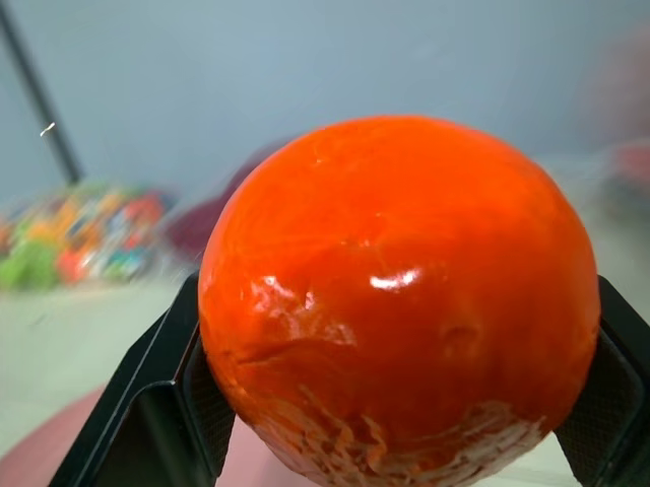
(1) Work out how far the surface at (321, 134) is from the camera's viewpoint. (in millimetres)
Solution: 65 mm
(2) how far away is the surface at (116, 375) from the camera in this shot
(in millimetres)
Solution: 60 mm
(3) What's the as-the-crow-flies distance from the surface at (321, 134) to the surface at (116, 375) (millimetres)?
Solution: 49 mm
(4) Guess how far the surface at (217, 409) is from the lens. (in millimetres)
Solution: 68 mm
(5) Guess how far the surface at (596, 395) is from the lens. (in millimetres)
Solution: 64 mm
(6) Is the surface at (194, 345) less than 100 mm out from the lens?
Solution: Yes
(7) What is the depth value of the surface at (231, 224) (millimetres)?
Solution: 61 mm
